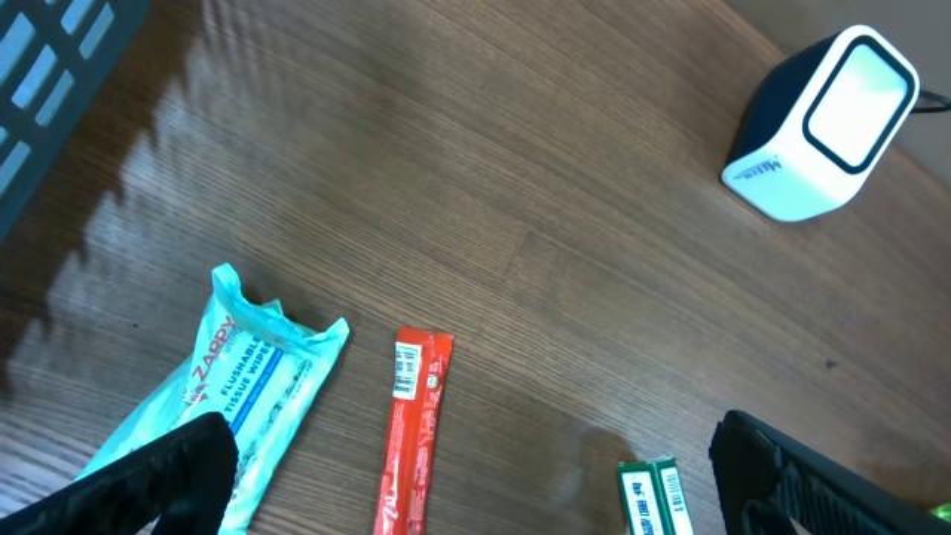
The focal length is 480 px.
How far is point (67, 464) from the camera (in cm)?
23.9
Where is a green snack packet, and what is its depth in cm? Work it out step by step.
Pixel: (648, 480)
Endpoints: (624, 505), (682, 492)
Size in the image = √((682 − 624)² + (505 − 492)²) = 59 px
Real size ≈ 3.8 cm
Distance = focal length × real size ÷ size in the image = 480 × 3.8 ÷ 59 = 30.9 cm
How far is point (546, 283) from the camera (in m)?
0.34
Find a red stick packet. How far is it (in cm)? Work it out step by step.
Pixel: (424, 348)
Endpoints: (388, 430), (434, 436)
Size in the image = √((434 − 388)² + (436 − 430)²) = 46 px
Real size ≈ 2.8 cm
Distance = focal length × real size ÷ size in the image = 480 × 2.8 ÷ 46 = 29.2 cm
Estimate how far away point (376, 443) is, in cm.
28.9
